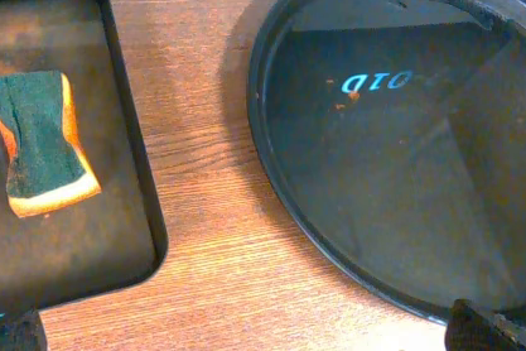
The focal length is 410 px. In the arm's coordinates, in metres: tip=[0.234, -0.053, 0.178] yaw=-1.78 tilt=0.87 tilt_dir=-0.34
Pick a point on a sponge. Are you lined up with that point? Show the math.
Sponge: at (52, 181)
Going straight down, the gripper lands at: (200, 344)
Error right in the picture ≈ -0.101 m
Error up in the picture ≈ 0.093 m
Picture right, in the arm's axes = (cos(yaw), sin(yaw)) = (cos(-1.78), sin(-1.78)) = (-0.208, -0.978)
Picture up, in the arm's axes = (-sin(yaw), cos(yaw)) = (0.978, -0.208)
Move = error right × picture right + error up × picture up = -0.101 × (-0.208, -0.978) + 0.093 × (0.978, -0.208) = (0.112, 0.079) m
Goal = tip + move = (0.234, -0.053) + (0.112, 0.079) = (0.346, 0.026) m
Length of the move = √(0.112² + 0.079²) = 0.137 m
Lined up (within 0.02 m)? 0.137 ≥ 0.02, so no
